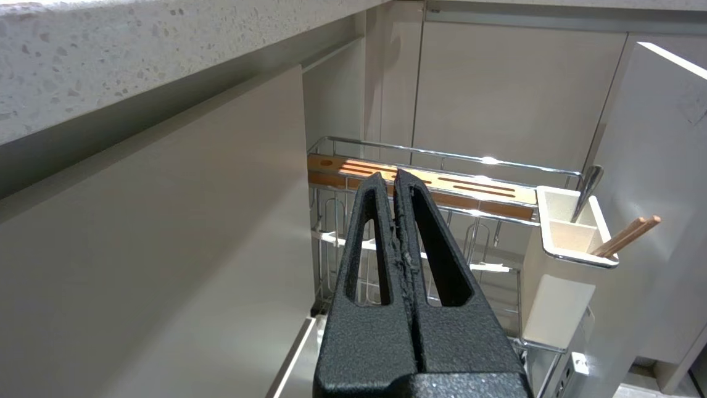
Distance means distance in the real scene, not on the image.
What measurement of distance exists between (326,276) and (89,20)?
60.0 cm

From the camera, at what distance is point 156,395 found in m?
0.271

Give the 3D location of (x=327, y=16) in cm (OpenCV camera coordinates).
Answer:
(-2.6, -17.6, 38.5)

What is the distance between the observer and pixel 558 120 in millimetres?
693

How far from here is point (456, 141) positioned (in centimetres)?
76.9

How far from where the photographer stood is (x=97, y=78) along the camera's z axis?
161mm

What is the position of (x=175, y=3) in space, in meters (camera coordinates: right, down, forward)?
(-0.086, -0.094, 0.193)

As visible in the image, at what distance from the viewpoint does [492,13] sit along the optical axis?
0.641m

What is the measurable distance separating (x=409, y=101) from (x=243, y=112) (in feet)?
1.622

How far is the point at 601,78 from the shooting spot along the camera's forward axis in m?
0.639

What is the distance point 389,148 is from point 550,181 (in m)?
0.312

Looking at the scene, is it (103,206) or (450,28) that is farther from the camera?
(450,28)

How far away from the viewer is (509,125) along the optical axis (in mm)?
723

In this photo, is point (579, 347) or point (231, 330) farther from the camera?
point (579, 347)

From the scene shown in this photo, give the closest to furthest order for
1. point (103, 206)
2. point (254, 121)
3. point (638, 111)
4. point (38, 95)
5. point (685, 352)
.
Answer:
point (38, 95) → point (103, 206) → point (254, 121) → point (638, 111) → point (685, 352)

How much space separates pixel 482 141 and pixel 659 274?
0.400m

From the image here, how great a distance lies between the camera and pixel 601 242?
0.476m

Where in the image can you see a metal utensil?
(586, 187)
